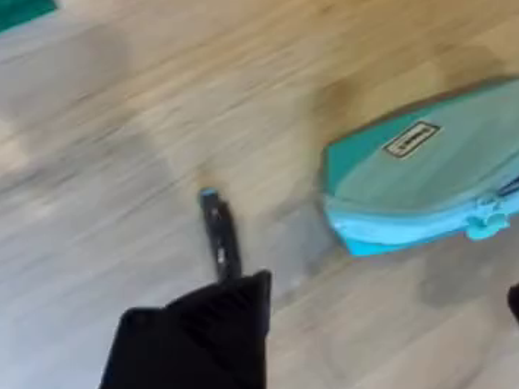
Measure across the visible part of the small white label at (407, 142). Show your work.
Physical size ≈ 3.0 cm
Edges: (392, 154), (431, 124)
Size in pixels = √((431 − 392)² + (154 − 124)²) = 49 px
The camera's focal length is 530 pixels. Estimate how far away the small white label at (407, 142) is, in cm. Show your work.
Depth = focal length × physical size / size in pixels = 530 × 3.0 / 49 = 32.4 cm
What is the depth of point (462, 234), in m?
0.40
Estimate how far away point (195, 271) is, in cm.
31.6
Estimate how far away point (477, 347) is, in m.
0.43
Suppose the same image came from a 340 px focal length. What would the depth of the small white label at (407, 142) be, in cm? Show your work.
Depth = focal length × physical size / size in pixels = 340 × 3.0 / 49 = 20.8 cm
